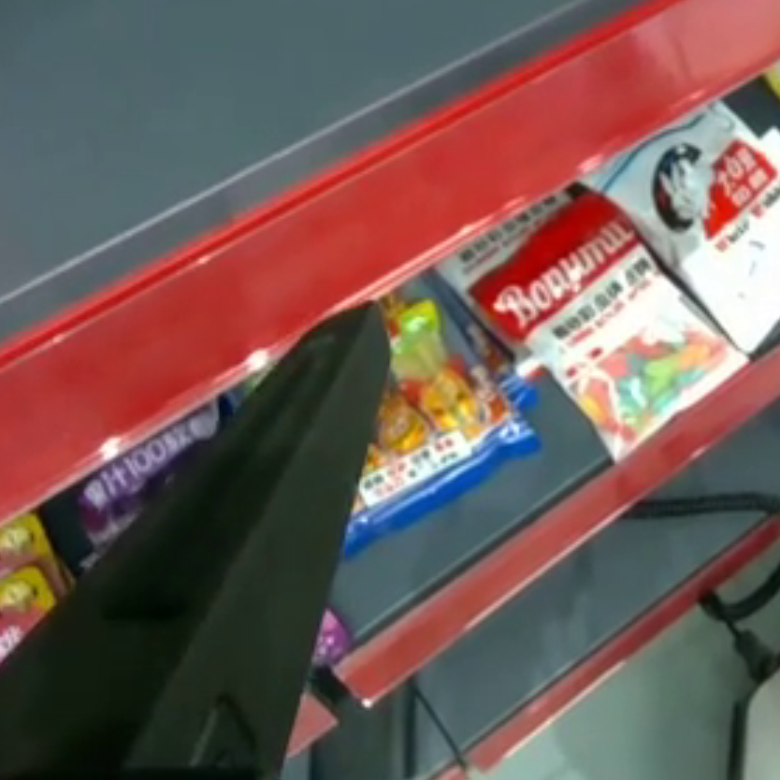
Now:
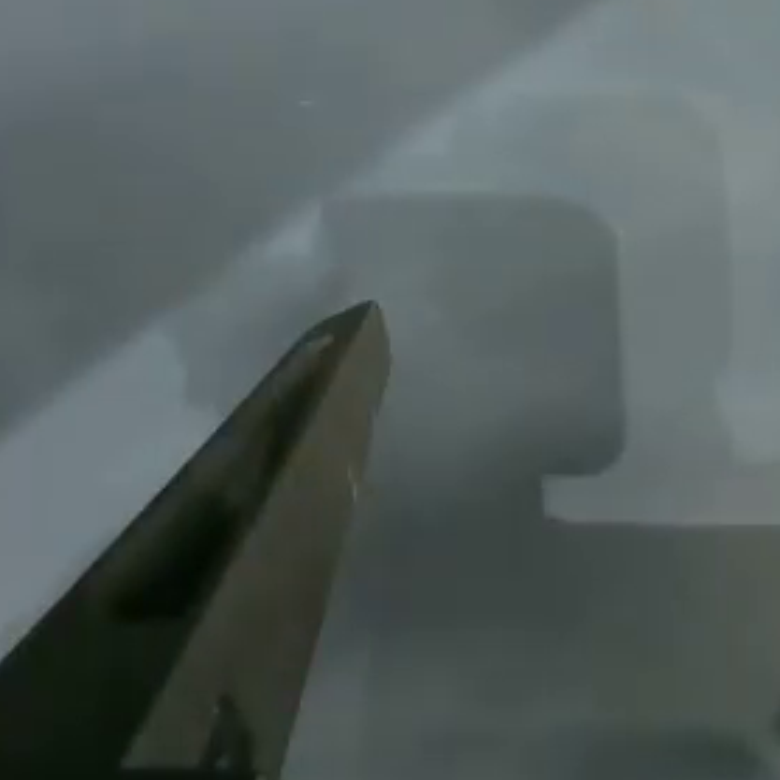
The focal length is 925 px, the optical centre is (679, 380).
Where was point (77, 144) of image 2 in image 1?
out of view
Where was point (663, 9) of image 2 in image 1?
out of view
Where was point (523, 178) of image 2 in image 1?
out of view
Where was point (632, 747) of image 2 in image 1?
out of view
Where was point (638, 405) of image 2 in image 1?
out of view
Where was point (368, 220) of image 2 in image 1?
out of view
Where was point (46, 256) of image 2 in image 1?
out of view
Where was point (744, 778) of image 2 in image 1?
out of view
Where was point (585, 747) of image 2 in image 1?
out of view
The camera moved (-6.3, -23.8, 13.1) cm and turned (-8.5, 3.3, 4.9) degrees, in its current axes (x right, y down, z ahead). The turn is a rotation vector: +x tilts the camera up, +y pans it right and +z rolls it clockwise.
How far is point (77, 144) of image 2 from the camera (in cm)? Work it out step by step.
Match in image 1: out of view, so can't triangulate
Depth by eye ≈ 15.4 cm
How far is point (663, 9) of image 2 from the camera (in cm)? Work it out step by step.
Match in image 1: out of view, so can't triangulate
Depth by eye ≈ 17.0 cm
